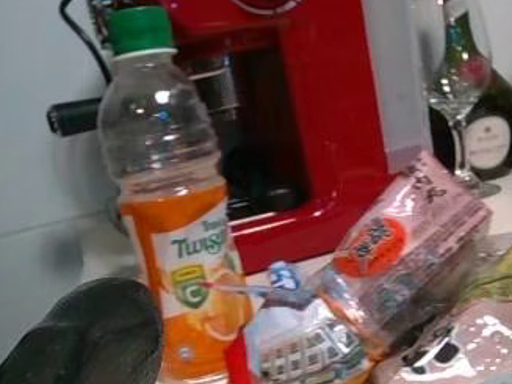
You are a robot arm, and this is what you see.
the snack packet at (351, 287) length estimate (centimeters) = 7.1
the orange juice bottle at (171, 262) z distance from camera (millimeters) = 308
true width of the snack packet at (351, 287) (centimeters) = 4.8
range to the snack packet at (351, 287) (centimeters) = 25.2
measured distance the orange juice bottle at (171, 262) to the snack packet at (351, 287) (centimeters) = 10.0
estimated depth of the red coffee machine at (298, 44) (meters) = 0.487
